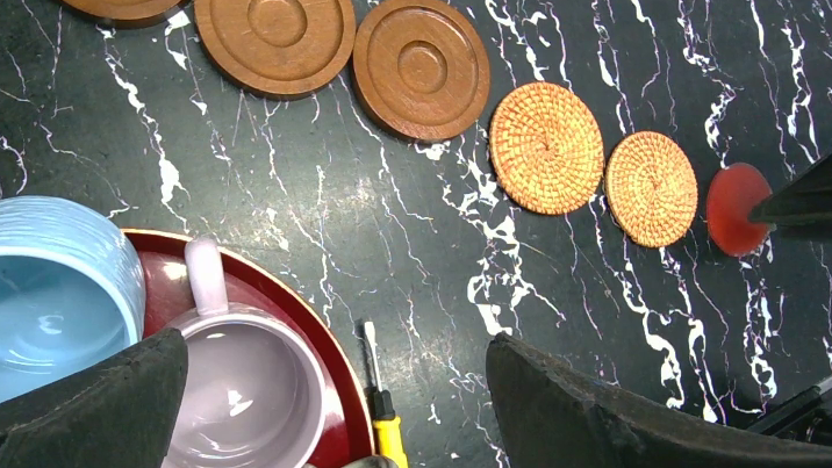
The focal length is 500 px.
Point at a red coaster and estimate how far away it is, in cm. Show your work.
Pixel: (740, 188)
Edges: (739, 164), (739, 256)
Apparent span = 256 - 164 = 92 px
Physical span ≈ 8.6 cm
Depth = focal length · physical span / apparent span = 500 · 8.6 / 92 = 46.7 cm
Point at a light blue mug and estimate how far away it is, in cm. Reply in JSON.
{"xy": [18, 304], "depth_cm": 27.3}
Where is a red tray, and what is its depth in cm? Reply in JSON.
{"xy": [255, 289], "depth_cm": 31.6}
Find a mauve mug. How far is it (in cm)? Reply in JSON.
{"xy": [251, 415], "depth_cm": 28.7}
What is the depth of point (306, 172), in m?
0.347
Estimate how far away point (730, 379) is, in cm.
44.9
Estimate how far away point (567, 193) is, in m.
0.400
